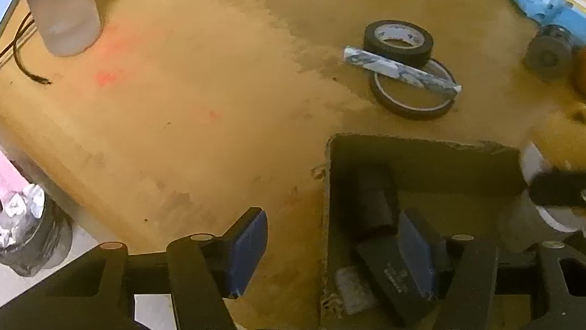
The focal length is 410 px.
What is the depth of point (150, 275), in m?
0.09
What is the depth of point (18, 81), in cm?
34.8
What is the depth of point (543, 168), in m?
0.20
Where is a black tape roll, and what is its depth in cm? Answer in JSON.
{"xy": [381, 35], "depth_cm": 43.5}
